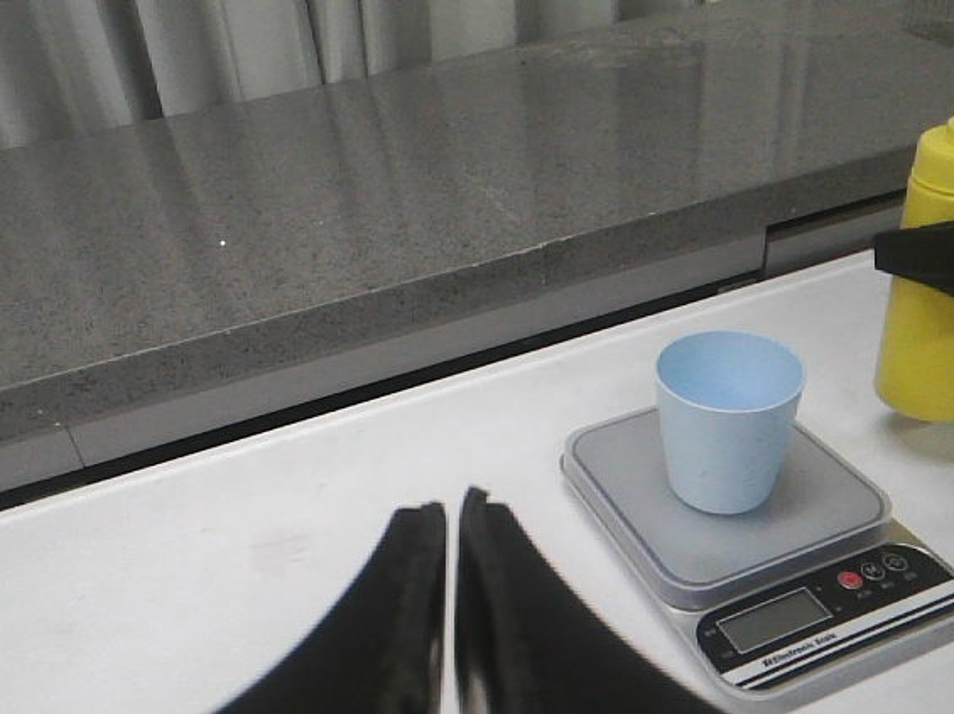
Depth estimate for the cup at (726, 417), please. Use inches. Around 16.2 inches
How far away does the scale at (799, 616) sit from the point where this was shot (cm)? Around 42.2 centimetres
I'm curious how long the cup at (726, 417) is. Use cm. Around 10.1 centimetres
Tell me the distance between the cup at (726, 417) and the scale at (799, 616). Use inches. Around 4.3 inches
